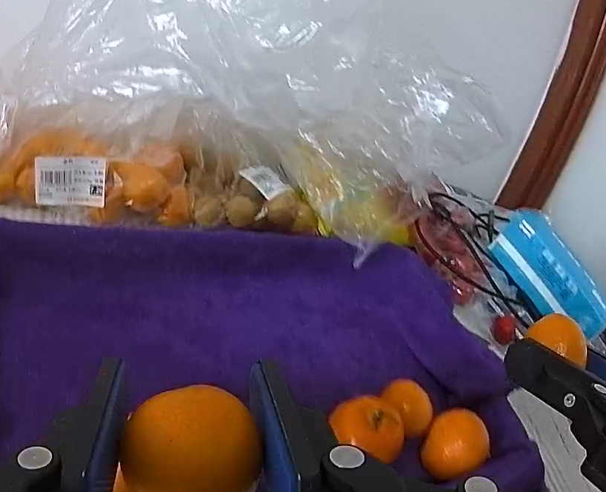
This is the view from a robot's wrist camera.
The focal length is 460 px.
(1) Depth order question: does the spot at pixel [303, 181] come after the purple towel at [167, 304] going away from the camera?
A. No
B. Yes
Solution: B
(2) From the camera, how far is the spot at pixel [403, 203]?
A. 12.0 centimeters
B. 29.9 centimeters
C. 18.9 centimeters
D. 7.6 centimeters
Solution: B
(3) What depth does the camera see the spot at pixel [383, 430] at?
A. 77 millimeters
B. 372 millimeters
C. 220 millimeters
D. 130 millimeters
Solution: C
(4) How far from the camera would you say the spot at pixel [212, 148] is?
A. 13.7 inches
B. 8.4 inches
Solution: A
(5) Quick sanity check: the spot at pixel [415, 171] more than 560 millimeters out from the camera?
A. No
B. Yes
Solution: A
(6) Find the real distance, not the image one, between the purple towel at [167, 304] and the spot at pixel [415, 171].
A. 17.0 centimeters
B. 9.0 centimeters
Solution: A
